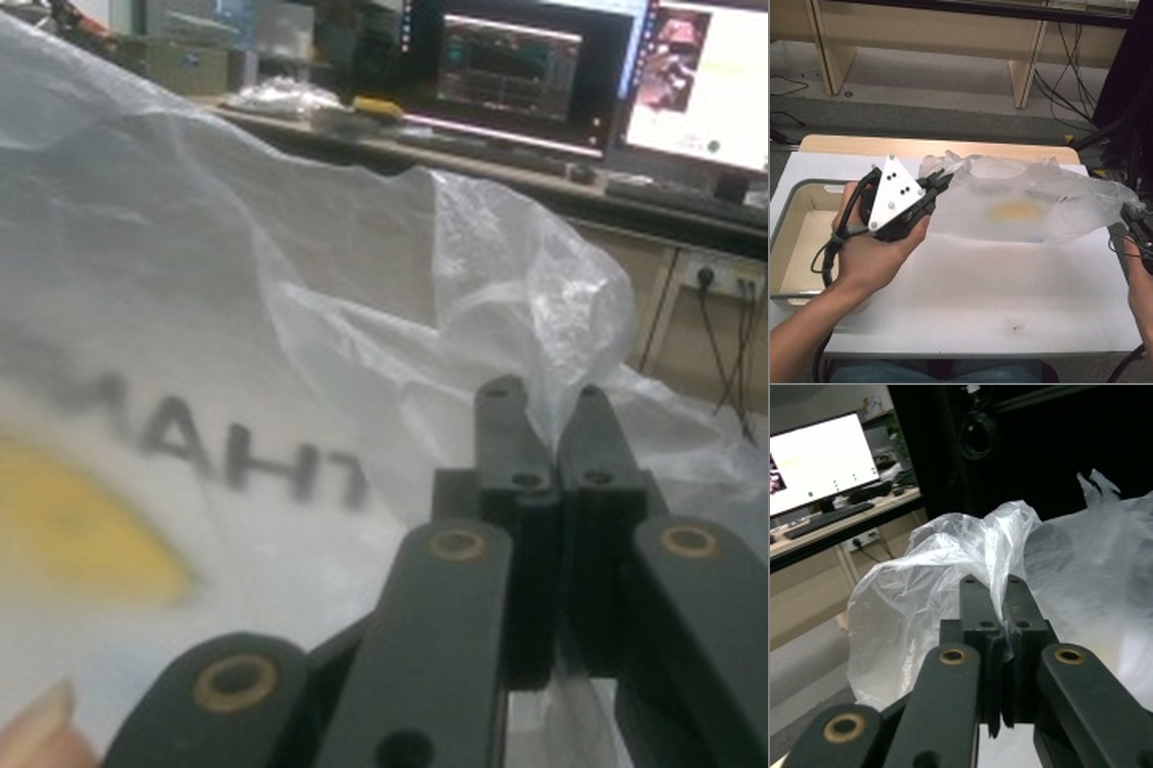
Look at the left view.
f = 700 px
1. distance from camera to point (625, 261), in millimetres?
Around 1586 millimetres.
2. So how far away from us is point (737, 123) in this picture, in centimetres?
Around 157 centimetres.
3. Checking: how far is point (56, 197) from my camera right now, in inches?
Around 8 inches.
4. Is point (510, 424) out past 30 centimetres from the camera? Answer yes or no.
No.
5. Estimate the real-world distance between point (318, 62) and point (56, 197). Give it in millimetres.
Around 2114 millimetres.
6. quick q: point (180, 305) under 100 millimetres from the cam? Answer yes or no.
No.
